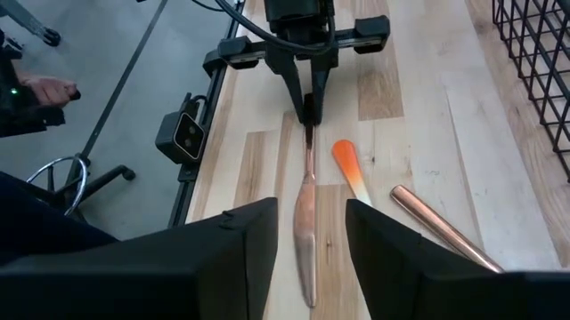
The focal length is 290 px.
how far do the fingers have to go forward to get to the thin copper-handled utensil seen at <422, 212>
118 mm.
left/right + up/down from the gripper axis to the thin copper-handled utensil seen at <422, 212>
Go 105 mm to the right and 71 mm down.
